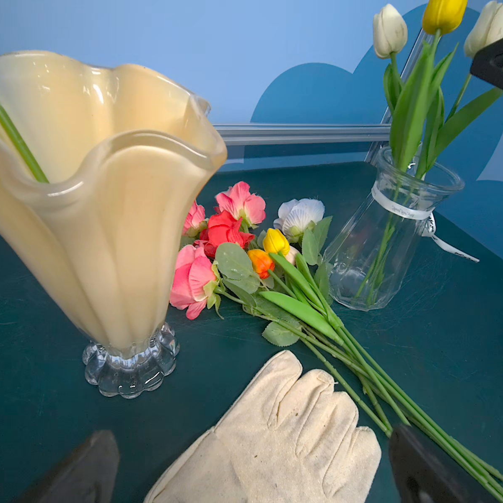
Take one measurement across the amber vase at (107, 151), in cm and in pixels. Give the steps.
Physical size: about 12.5 cm
Edge pixels: (10, 246), (177, 84)
Size in the image = sqrt((177 - 10)^2 + (246 - 84)^2) = 233 px
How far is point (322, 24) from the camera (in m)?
0.529
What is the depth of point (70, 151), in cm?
18.2
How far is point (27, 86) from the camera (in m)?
0.157
